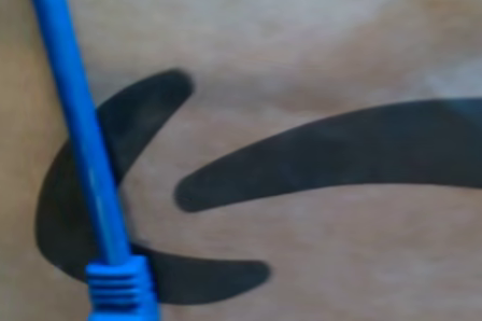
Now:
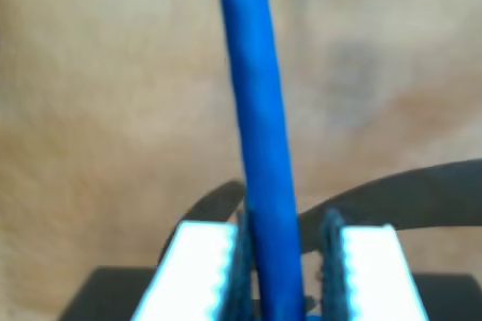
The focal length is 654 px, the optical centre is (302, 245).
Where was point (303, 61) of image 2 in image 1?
out of view
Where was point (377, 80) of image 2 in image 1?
out of view
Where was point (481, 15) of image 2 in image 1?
out of view
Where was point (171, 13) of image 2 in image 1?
out of view
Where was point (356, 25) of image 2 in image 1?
out of view
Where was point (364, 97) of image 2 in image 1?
out of view
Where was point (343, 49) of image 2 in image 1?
out of view
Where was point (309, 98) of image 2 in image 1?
out of view
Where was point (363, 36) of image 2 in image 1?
out of view
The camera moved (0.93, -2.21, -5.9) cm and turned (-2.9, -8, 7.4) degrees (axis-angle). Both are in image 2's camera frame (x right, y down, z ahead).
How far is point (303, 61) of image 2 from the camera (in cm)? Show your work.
Match in image 1: out of view, so can't triangulate
Depth by eye ≈ 18.6 cm
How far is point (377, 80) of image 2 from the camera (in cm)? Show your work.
Match in image 1: out of view, so can't triangulate
Depth by eye ≈ 18.6 cm
